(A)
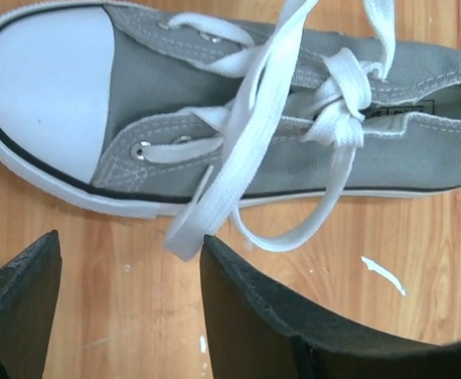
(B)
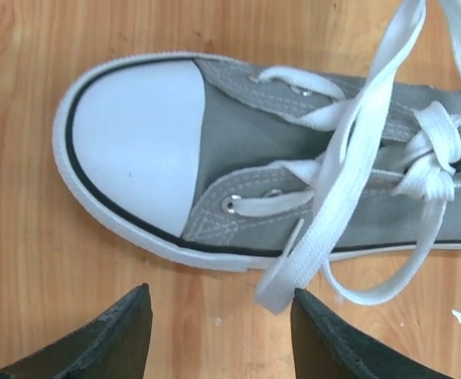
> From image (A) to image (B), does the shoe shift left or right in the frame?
Right.
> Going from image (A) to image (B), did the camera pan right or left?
Left.
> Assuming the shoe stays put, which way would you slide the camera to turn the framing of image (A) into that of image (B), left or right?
Left.
